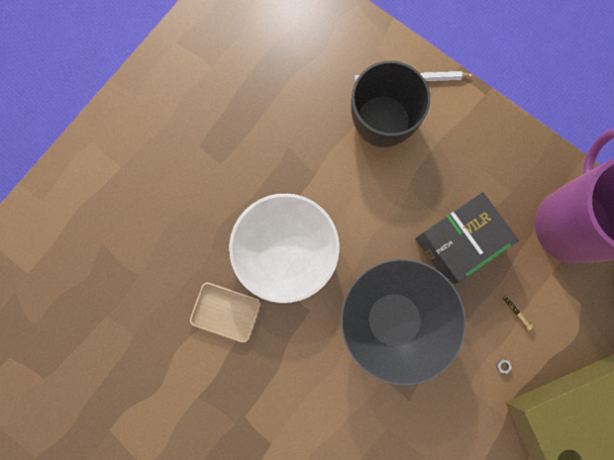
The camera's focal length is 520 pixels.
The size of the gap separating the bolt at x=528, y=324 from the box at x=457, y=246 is 4.3 cm.
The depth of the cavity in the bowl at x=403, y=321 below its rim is 5.5 cm.
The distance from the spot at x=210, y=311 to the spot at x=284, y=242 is 10.7 cm.
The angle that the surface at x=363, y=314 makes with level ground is 43°.
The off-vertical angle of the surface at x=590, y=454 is 90°.
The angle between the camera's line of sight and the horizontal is 81°.
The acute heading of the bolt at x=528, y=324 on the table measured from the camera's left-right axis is 52°.
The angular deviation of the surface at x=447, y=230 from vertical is 90°.
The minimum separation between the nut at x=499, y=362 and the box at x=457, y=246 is 9.3 cm.
